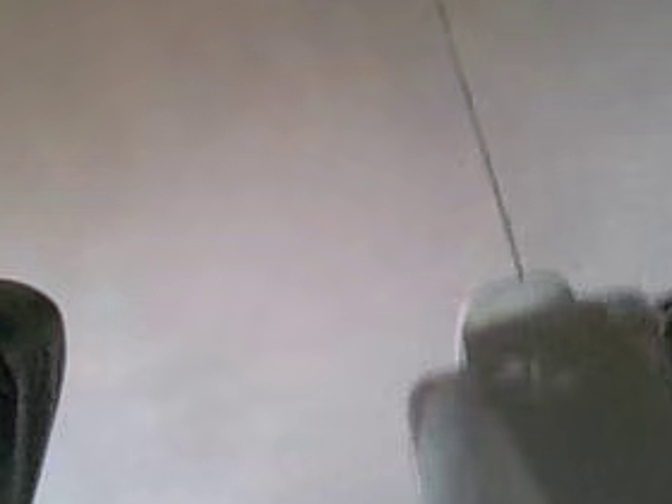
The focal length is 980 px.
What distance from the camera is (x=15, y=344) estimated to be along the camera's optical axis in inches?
3.32

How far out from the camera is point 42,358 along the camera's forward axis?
3.60 inches

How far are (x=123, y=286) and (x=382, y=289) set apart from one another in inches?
5.39

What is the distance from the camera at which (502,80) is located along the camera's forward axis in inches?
19.95

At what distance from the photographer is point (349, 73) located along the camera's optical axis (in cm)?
51.3

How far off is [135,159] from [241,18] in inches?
3.71

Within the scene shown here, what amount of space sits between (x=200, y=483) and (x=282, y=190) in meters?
0.158

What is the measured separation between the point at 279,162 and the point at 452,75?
0.100 m

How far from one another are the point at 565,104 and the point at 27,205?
0.946ft

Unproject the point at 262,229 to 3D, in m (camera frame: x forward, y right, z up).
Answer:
(0.512, -0.038, 0.012)

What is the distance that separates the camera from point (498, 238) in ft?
1.654

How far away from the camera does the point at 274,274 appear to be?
1.675ft

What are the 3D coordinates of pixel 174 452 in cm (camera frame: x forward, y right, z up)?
(50.2, -8.4, -10.4)

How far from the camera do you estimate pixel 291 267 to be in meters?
0.510

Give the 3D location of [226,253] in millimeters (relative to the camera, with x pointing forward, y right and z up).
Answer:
(513, -57, -1)

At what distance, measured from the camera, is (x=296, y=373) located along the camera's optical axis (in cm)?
50.4

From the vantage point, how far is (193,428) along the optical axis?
1.650ft
